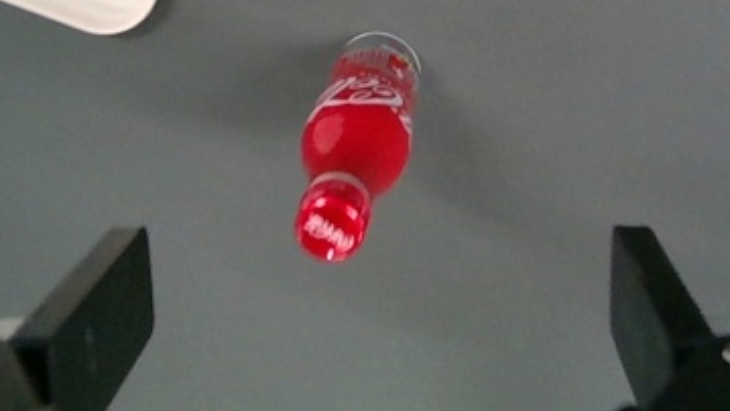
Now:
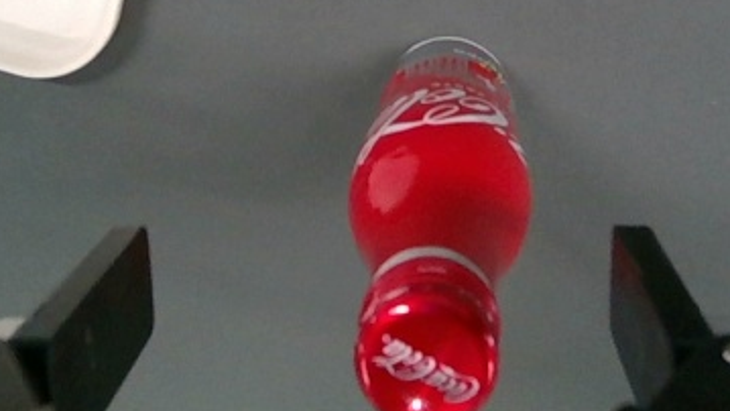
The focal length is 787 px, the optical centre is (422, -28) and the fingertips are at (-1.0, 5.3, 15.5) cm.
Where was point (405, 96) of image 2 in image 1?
[342, 80]
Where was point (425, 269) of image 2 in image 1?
[336, 185]
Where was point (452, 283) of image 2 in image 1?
[349, 193]
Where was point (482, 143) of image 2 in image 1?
[382, 118]
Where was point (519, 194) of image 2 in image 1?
[399, 151]
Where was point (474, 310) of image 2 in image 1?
[358, 207]
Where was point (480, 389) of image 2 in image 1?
[354, 243]
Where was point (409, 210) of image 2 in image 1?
[334, 154]
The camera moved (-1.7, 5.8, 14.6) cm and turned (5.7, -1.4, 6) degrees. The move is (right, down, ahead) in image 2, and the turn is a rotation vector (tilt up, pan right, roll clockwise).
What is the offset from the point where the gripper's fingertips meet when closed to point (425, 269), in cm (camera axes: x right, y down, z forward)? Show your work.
In image 1: (336, 185)
Lens distortion: small
Without the rotation = (336, 185) rotated by (-5.7, 1.4, -6) degrees = (380, 278)
Shift in x = 380 − 425 = -45 px
Pixels from centre = 380 − 422 = -42 px
Depth = (focal length × move right − pixels from centre × move ahead) / shift = (787 × (-1.7) − (-42) × 14.6) / (-45) = (-1337.9 − (-613.2)) / (-45) = -724.7 / (-45) = 16.1 cm
Right of the camera = (x − centre x) × depth / focal length = (425 − 422) × 16.1 / 787 = 0.1 cm
Down from the camera = (y − centre y) × depth / focal length = (269 − (-28)) × 16.1 / 787 = 6.1 cm
From the fingertips = (right, down, depth) − fingertips = (0.1, 6.1, 16.1) − (-1.0, 5.3, 15.5) = (1.1, 0.8, 0.6) cm
Between the fingers? maybe
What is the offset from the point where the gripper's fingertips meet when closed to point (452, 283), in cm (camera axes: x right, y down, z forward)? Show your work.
In image 1: (349, 193)
Lens distortion: small
Without the rotation = (349, 193) rotated by (-5.7, 1.4, -6) degrees = (395, 285)
Shift in x = 395 − 452 = -57 px
Pixels from centre = 395 − 422 = -27 px
Depth = (focal length × move right − pixels from centre × move ahead) / shift = (787 × (-1.7) − (-27) × 14.6) / (-57) = (-1337.9 − (-394.2)) / (-57) = -943.7 / (-57) = 16.6 cm
Right of the camera = (x − centre x) × depth / focal length = (452 − 422) × 16.6 / 787 = 0.6 cm
Down from the camera = (y − centre y) × depth / focal length = (283 − (-28)) × 16.6 / 787 = 6.6 cm
From the fingertips = (right, down, depth) − fingertips = (0.6, 6.6, 16.6) − (-1.0, 5.3, 15.5) = (1.6, 1.3, 1.1) cm
Between the fingers? maybe
